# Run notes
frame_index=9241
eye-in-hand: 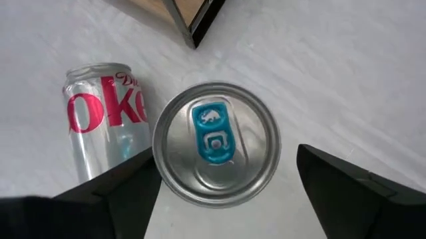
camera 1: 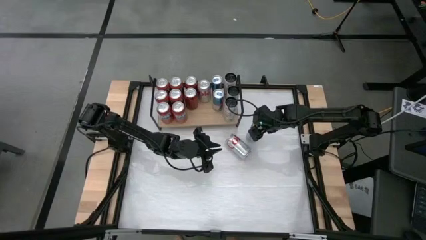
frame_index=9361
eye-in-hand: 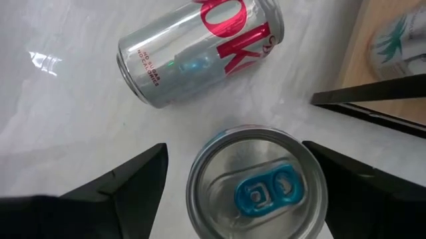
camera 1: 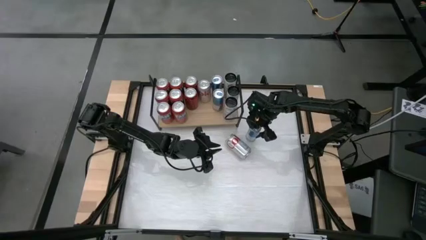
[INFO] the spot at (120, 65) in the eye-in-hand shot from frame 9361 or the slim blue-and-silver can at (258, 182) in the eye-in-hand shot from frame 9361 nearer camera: slim blue-and-silver can at (258, 182) in the eye-in-hand shot from frame 9361
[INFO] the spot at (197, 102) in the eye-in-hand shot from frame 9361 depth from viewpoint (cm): 21.2
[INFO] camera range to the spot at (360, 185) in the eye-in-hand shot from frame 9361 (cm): 7.1
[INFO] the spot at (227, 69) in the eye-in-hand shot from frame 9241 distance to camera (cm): 21.8
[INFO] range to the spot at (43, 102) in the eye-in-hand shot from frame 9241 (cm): 24.1
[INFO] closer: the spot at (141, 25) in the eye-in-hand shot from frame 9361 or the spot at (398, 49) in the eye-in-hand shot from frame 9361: spot at (398, 49) in the eye-in-hand shot from frame 9361
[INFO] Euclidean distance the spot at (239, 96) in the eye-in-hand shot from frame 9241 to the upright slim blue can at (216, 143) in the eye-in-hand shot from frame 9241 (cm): 2.1
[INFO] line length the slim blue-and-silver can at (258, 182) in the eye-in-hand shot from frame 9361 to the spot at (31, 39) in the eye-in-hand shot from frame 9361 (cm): 26.7
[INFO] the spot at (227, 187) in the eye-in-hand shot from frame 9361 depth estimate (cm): 7.9
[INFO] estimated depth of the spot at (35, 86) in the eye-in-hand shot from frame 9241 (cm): 24.2
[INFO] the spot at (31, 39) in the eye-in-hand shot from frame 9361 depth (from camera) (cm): 21.8
